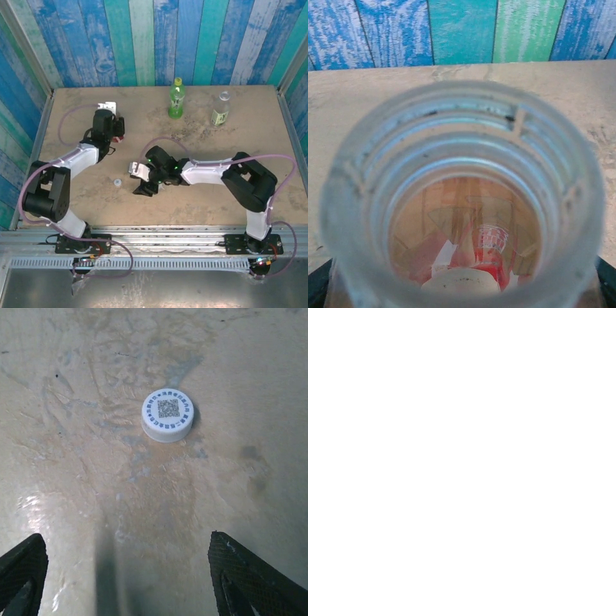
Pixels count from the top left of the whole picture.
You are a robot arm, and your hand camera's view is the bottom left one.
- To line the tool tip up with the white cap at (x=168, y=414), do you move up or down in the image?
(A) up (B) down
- A
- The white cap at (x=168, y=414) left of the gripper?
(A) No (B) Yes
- A
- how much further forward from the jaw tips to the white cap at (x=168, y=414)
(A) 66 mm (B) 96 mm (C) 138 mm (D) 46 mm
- A
